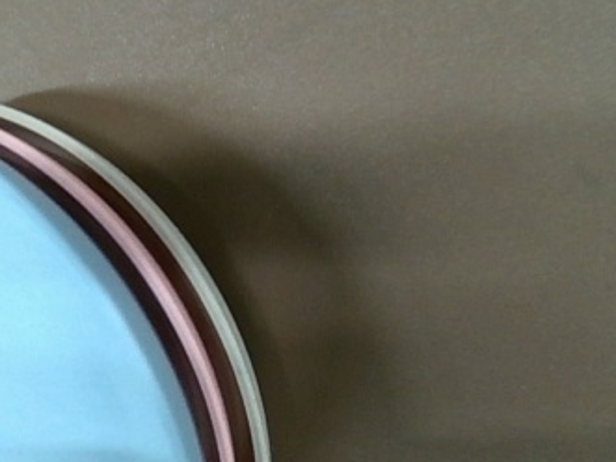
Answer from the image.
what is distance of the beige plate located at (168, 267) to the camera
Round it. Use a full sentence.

The camera's distance to the beige plate located at (168, 267) comes out to 6 inches.

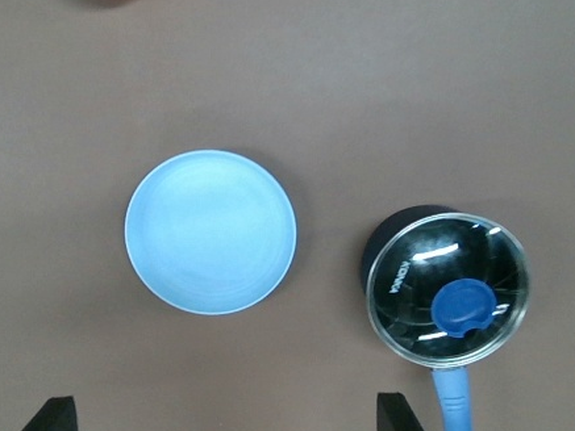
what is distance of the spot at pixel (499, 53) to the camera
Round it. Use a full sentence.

The camera's distance to the spot at pixel (499, 53) comes out to 23 inches.

